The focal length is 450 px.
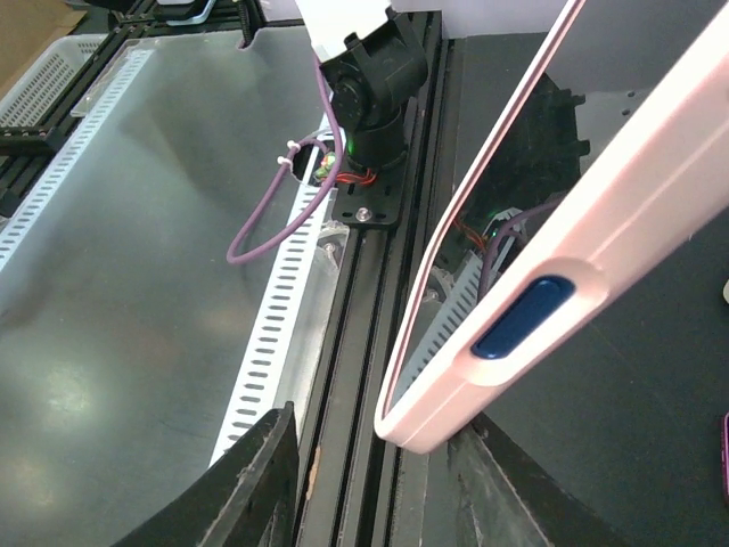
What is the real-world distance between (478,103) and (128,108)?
50.4 centimetres

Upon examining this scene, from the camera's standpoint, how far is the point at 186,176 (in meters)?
0.551

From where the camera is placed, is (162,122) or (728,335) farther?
(162,122)

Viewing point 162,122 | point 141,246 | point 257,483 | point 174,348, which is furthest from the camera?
point 162,122

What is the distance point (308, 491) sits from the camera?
0.074 meters

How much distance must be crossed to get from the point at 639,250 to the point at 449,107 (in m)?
0.542

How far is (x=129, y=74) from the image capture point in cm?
70.9

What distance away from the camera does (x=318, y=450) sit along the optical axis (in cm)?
34.8

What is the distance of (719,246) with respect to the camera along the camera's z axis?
386 mm

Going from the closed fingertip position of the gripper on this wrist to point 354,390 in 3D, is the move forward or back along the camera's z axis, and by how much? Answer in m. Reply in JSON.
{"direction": "forward", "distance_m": 0.275}

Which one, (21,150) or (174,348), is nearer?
(174,348)

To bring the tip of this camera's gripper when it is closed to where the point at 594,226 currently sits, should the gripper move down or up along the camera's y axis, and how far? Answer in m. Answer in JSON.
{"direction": "up", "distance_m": 0.038}

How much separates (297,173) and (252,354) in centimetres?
22.3

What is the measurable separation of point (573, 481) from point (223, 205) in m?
0.431

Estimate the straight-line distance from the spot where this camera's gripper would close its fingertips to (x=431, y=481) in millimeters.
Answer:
256

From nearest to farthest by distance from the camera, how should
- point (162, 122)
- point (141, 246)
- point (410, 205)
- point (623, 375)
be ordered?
point (623, 375) < point (410, 205) < point (141, 246) < point (162, 122)

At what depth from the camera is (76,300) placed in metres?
0.472

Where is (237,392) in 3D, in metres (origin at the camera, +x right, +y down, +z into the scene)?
(-0.106, 0.102, 0.385)

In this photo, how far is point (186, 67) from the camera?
69.1cm

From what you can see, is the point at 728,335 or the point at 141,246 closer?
the point at 728,335

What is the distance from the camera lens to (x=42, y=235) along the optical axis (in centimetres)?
53.7

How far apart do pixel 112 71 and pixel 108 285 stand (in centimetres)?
44.9

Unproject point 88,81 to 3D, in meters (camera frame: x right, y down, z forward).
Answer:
(-0.445, -0.317, 0.722)

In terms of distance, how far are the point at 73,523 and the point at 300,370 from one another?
212mm

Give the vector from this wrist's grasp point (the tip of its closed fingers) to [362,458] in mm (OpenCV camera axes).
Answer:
(-1, 107, 244)

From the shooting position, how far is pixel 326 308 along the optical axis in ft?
1.369

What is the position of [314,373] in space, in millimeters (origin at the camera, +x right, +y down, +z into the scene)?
(-39, 85, 385)
